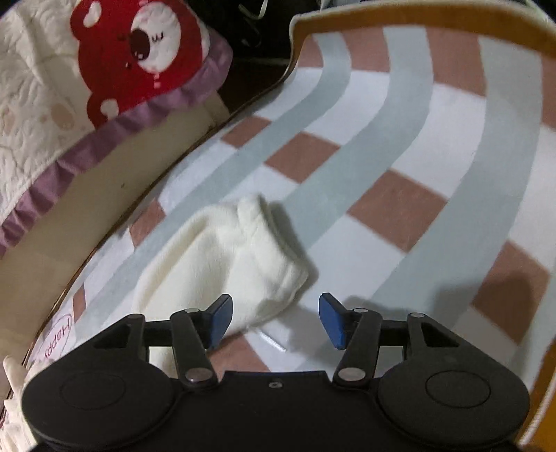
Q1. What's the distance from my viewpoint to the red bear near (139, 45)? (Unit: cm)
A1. 23.9 cm

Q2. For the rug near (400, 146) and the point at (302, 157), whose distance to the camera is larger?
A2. the point at (302, 157)

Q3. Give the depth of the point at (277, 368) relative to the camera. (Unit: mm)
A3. 169 mm

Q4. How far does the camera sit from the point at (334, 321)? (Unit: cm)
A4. 10.4 cm

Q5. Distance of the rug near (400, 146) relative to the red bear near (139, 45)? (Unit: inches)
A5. 13.8 in

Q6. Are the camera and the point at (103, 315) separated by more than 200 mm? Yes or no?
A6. yes

